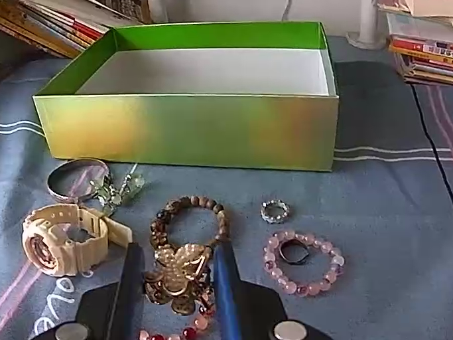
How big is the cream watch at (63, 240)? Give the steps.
Physical size ≈ 8.0 cm
Edge pixels: (22, 240), (132, 240)
Size in the image = 132 − 22 = 110 px
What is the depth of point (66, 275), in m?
0.276
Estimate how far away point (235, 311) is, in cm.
8.8
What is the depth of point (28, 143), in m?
0.434
